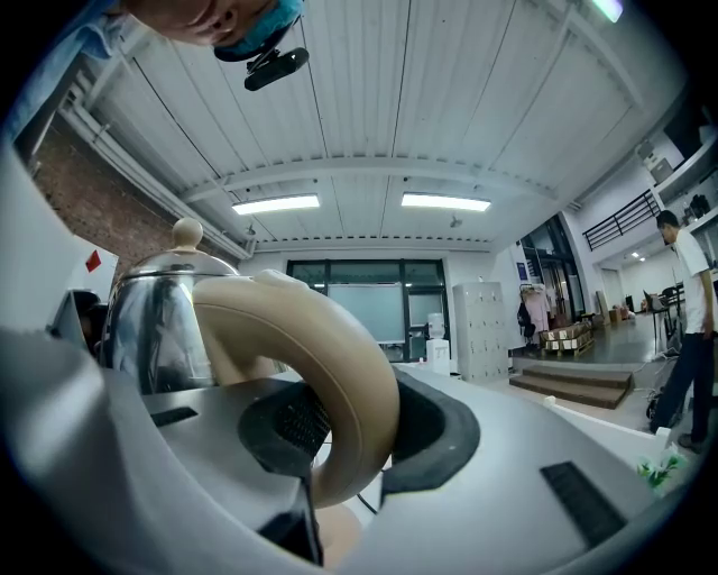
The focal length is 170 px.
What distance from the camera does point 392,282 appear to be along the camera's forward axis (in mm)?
3654

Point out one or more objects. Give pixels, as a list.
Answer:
- beige handle (337,381)

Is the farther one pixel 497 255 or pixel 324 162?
pixel 497 255

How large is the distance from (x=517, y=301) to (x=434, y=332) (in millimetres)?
2397

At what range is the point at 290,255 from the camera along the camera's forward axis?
3623 mm

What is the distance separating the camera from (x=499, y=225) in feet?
8.913

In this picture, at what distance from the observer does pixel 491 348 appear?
247.5cm

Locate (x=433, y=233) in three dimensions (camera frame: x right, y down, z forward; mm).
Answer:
(1493, -1021, 3225)

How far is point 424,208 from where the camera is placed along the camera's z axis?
2517 mm

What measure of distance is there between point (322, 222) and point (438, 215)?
2.034 meters

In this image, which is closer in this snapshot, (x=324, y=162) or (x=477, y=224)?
(x=324, y=162)

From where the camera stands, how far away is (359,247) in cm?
342.7

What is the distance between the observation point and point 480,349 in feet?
8.136

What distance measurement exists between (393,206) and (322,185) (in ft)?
3.640

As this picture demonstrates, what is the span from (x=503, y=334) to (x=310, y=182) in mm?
4041

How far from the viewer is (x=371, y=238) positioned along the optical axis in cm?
347.1

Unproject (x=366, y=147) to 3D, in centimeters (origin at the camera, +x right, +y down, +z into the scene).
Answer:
(6.7, -145.1, 153.9)

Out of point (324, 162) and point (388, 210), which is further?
point (388, 210)
